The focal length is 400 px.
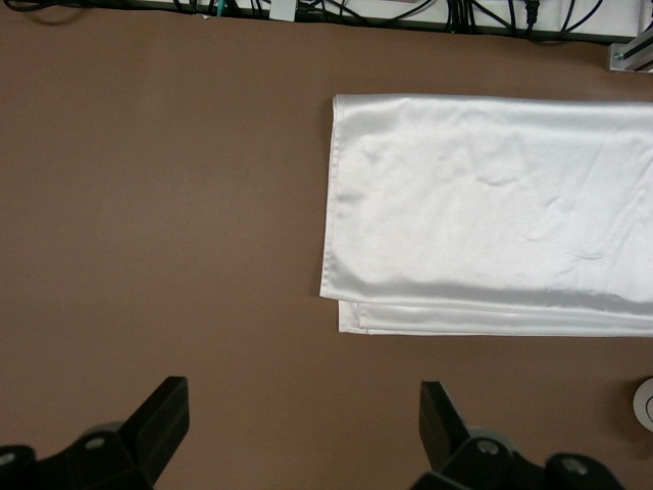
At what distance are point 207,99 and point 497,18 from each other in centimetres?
46.1

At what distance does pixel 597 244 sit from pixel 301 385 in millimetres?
503

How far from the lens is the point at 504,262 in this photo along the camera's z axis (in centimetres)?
60.2

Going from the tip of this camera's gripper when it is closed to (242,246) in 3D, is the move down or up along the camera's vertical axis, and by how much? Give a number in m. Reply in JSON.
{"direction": "up", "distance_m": 0.067}

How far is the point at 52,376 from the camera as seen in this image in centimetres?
60.5

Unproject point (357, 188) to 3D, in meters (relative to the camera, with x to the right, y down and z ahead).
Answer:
(0.042, -0.093, 0.601)

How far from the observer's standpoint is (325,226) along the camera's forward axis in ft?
1.98

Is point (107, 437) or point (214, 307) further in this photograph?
point (214, 307)

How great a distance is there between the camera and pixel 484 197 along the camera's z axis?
0.60 metres

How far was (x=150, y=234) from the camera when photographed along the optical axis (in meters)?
0.60

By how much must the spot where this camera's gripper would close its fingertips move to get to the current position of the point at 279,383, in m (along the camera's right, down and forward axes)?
(-0.068, 0.144, 0.443)

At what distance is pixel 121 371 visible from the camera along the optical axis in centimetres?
60.6

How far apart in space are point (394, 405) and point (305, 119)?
0.46m

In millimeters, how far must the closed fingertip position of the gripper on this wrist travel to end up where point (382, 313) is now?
444

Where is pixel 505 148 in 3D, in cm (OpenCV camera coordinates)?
(26.8, -15.4, 60.1)

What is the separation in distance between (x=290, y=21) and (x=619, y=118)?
20.62 inches

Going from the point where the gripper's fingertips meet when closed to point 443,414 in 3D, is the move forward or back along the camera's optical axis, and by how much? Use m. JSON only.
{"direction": "back", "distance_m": 0.041}

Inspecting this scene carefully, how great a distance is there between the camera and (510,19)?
1.971 ft

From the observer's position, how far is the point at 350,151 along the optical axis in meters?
0.60

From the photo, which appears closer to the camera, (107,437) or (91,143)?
(107,437)

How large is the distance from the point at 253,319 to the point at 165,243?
0.18 m

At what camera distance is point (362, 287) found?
59.6 cm

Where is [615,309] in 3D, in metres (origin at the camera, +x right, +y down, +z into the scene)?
(0.437, 0.092, 0.599)

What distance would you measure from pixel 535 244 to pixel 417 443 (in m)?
0.36
